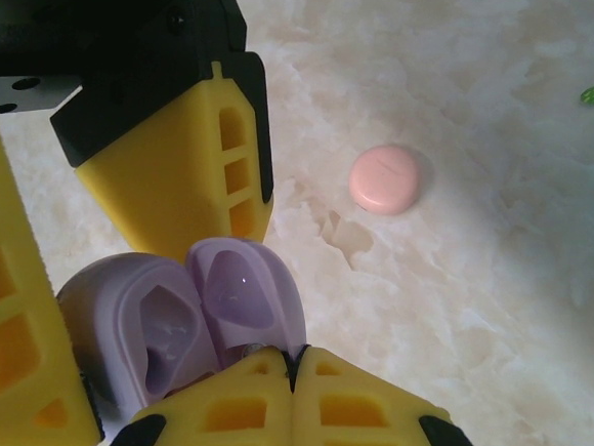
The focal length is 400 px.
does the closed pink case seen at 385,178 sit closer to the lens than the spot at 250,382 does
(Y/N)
N.
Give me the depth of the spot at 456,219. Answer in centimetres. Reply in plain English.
The distance from the camera to the spot at 456,219 is 27.2 centimeters.
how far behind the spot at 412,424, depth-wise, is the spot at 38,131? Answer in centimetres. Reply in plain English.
The camera's distance to the spot at 38,131 is greater than its distance to the spot at 412,424 by 33.0 centimeters.
